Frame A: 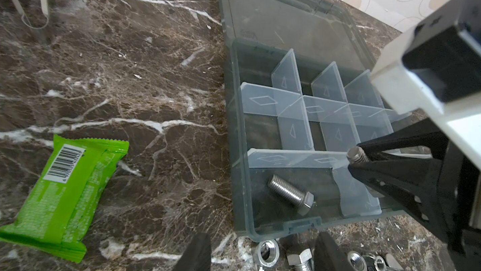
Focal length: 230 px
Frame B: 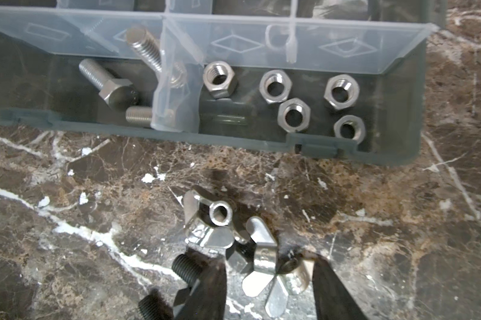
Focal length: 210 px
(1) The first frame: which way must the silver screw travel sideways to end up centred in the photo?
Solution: left
